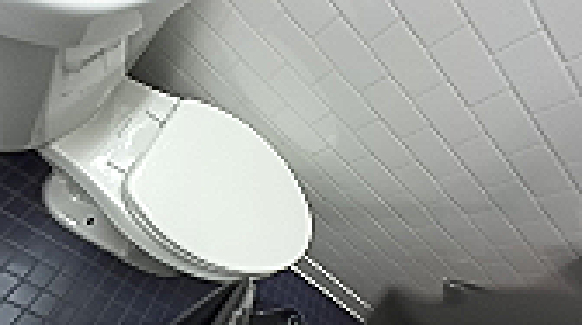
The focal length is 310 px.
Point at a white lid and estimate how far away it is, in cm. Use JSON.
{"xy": [216, 195], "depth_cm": 66.6}
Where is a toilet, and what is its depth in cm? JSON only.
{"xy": [171, 188], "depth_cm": 60.5}
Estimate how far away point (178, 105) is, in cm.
69.7
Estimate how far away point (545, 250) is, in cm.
82.8
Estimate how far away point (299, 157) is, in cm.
87.3
